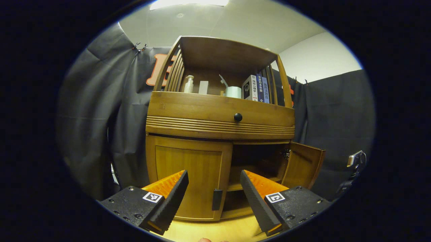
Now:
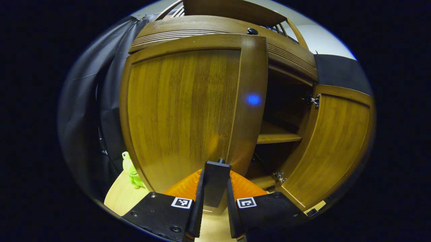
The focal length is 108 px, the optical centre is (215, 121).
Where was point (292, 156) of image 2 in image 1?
hidden
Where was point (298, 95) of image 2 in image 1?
[278, 150]
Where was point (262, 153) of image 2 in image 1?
hidden
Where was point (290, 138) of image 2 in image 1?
hidden
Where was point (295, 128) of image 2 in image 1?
[275, 173]
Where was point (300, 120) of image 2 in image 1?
[279, 168]
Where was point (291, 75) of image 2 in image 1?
[267, 143]
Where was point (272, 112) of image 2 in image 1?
[259, 160]
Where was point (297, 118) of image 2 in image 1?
[277, 167]
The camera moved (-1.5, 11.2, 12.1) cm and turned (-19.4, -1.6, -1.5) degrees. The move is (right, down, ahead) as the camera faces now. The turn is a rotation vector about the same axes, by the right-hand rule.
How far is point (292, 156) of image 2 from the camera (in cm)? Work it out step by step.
In image 1: hidden, so can't triangulate
Estimated depth ≈ 31.8 cm
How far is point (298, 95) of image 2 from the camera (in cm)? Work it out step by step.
In image 1: (278, 150)
Lens distortion: too large to triangulate
Estimated depth ≈ 29.1 cm
